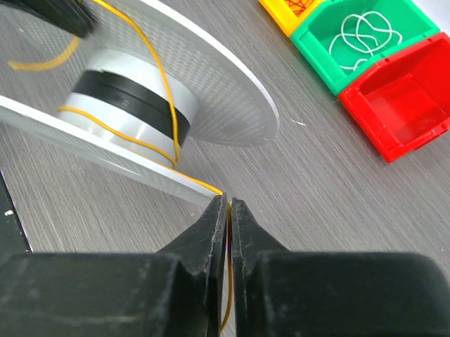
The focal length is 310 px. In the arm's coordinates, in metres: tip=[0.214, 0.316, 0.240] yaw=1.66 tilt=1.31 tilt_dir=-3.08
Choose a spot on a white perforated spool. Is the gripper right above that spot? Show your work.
White perforated spool: at (238, 115)
Where the gripper would land: (207, 264)
Offset right in the image: about 0.009 m
Offset up in the image: about 0.070 m
Image right, in the arm's axes = (cos(yaw), sin(yaw)) = (cos(1.66), sin(1.66)) = (-0.089, 0.996)
Image up, in the arm's axes = (-sin(yaw), cos(yaw)) = (-0.996, -0.089)
Move = offset right * image right + offset up * image up = 0.009 * (-0.089, 0.996) + 0.070 * (-0.996, -0.089) = (-0.071, 0.003) m
Target = tip + move = (0.214, 0.316) + (-0.071, 0.003) = (0.143, 0.319) m
Distance to move = sqrt((-0.071)^2 + 0.003^2) = 0.071 m
Lined up (within 0.02 m)? 0.071 >= 0.02, so no
